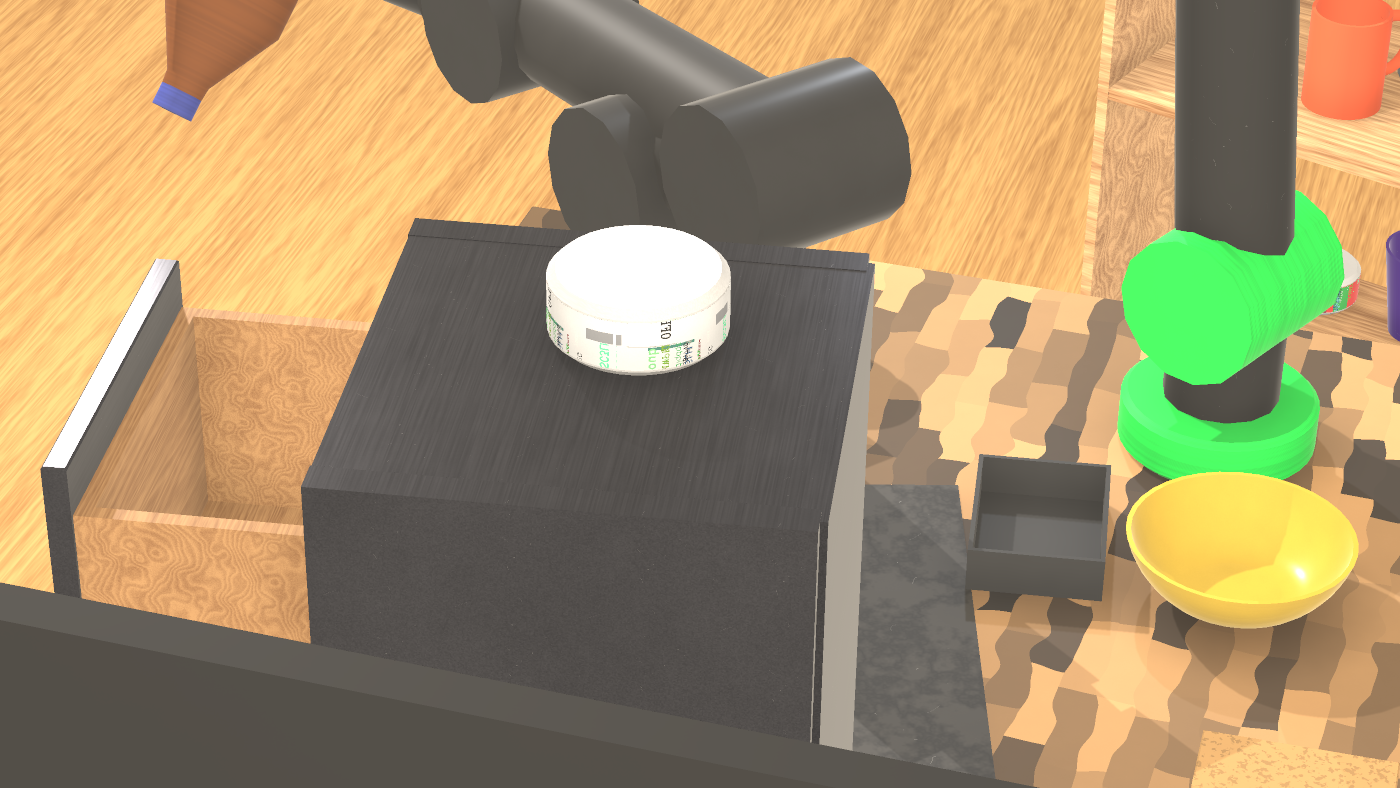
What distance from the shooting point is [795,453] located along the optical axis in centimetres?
145.3

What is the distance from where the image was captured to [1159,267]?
1981mm

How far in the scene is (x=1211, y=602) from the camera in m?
1.86

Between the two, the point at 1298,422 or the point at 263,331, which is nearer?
the point at 263,331

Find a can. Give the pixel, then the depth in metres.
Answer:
(638, 299), 1.494 metres

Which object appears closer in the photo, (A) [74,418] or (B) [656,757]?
(B) [656,757]

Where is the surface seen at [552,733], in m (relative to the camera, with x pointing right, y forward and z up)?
(-0.048, 1.086, -0.111)

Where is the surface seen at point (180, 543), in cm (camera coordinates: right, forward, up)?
(-23.3, 148.5, -6.7)

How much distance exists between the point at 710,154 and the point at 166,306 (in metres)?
0.35

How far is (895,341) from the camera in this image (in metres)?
2.17

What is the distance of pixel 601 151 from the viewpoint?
192.3cm

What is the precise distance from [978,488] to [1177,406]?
15.1 centimetres

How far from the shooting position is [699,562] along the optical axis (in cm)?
141.8

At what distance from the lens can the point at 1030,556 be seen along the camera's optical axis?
1917mm

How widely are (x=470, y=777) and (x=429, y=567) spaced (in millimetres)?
339

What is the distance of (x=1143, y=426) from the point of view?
2030 millimetres

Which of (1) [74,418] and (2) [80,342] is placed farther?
(2) [80,342]

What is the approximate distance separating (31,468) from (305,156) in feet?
2.29
